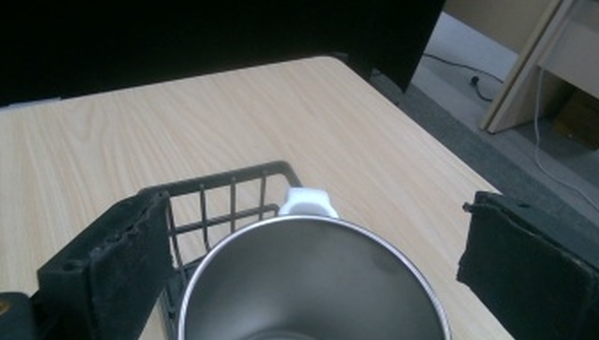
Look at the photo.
> Report the depth value at point [528, 186]. Tell me briefly.
I'd say 1.49 metres.
> Figure out the depth difference between point [548, 139] and the closer point [339, 153]
Tell me briefly.
That's about 1.32 metres.
> Along the viewing direction, how far away is point [495, 15]? Tell me briefly.
About 1.55 metres.
> Which is nearer to us in this shot, point [548, 98] or point [365, 46]? Tell me briefly.
Point [365, 46] is the nearer one.
> Find the distance between point [550, 73] and the camera. Tell me briefly.
Estimated at 1.56 metres.
